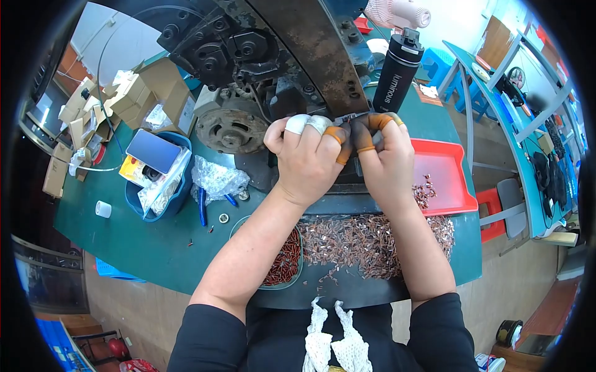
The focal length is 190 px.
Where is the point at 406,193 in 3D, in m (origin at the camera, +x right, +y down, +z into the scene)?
(0.123, -0.005, 0.202)

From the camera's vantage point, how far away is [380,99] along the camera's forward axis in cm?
38.5

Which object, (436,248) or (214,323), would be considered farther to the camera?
(436,248)

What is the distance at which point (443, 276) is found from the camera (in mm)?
216

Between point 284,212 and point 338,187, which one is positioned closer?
point 284,212

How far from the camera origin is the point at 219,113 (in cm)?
23.3

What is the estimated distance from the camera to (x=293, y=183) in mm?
228

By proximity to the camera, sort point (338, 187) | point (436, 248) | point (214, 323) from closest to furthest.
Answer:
point (214, 323), point (436, 248), point (338, 187)

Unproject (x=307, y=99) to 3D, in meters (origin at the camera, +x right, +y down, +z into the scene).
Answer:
(0.005, -0.098, 0.173)

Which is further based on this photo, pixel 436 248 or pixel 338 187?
pixel 338 187

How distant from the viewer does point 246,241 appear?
0.242 m

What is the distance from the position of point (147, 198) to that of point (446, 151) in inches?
28.69

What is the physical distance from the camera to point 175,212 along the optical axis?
0.367 meters

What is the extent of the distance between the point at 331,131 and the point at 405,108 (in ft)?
1.317

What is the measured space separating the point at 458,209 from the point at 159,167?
0.702m

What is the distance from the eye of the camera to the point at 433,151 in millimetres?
374

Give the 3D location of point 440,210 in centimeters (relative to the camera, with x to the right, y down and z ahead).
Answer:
(30.2, 3.0, 33.7)

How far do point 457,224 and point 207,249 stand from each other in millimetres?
555

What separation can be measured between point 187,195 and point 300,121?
32.4 centimetres

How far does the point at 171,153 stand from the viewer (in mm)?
363

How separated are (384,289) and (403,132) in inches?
11.22

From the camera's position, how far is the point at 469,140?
0.755m

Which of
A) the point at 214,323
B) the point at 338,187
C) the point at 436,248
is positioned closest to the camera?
the point at 214,323
